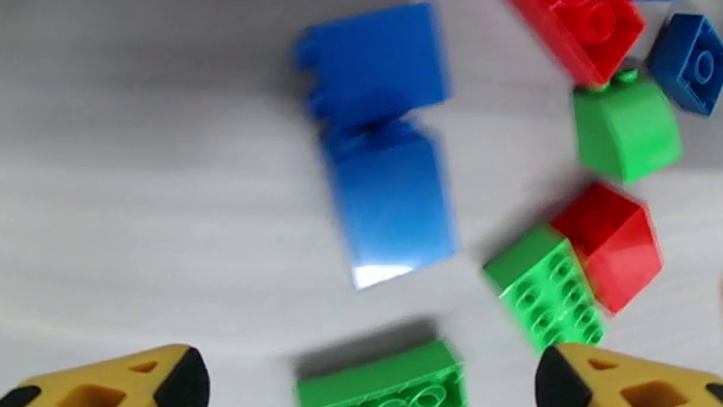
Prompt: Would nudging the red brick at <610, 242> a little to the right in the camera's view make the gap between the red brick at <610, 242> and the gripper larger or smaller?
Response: Larger.

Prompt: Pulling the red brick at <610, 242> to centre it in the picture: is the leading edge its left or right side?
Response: Left.

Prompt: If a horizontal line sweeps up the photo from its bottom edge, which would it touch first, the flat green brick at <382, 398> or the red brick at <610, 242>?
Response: The flat green brick.

